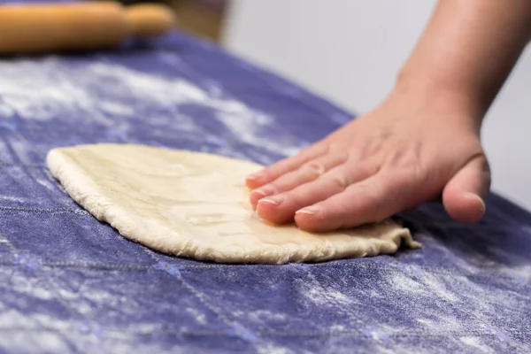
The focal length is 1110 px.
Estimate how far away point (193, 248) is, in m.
0.680
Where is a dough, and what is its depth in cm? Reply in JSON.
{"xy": [198, 208], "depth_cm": 73.6}
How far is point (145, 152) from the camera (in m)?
0.810
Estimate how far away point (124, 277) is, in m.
0.646
